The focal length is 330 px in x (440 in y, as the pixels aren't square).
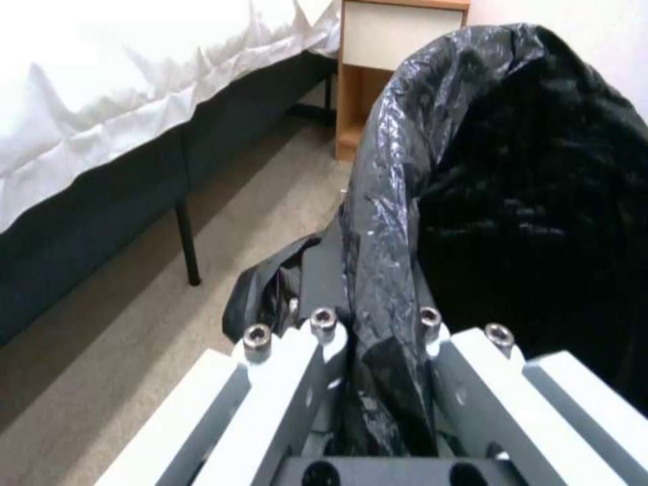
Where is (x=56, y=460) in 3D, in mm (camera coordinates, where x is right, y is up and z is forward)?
(-413, -259, 506)

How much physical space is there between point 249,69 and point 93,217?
1.401ft

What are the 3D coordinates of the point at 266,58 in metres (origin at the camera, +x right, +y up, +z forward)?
(-0.135, 0.330, 0.801)

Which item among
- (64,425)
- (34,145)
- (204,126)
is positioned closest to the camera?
(34,145)

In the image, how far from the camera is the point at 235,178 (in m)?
1.140

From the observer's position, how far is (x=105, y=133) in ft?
1.421

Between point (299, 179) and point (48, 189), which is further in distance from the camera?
point (299, 179)

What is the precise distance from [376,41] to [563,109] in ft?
3.297

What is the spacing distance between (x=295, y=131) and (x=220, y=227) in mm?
652

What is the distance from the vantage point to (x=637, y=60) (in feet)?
3.633

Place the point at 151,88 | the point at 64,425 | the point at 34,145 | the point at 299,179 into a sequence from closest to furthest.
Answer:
the point at 34,145, the point at 151,88, the point at 64,425, the point at 299,179

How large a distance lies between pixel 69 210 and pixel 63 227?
1.9 centimetres

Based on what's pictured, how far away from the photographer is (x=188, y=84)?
1.787 feet

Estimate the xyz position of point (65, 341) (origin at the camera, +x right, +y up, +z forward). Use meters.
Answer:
(-0.511, -0.154, 0.649)

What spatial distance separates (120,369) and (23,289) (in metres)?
0.246

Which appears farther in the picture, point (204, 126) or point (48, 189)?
point (204, 126)

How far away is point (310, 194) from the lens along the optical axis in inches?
43.12

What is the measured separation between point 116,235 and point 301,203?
593 millimetres

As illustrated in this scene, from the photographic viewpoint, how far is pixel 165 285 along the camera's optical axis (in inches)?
30.43

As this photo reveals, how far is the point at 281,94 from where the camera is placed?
98.3 cm

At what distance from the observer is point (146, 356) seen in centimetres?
63.8

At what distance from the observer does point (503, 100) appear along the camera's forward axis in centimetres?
16.9

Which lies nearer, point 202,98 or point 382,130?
point 382,130
